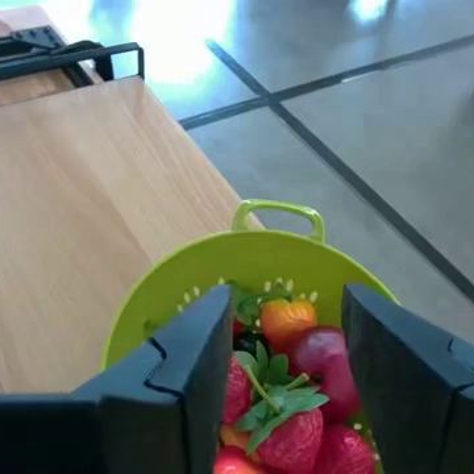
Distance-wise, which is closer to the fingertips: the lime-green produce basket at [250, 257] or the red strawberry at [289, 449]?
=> red strawberry
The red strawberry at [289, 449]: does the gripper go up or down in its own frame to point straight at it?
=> down
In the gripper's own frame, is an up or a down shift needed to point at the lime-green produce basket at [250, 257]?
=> down
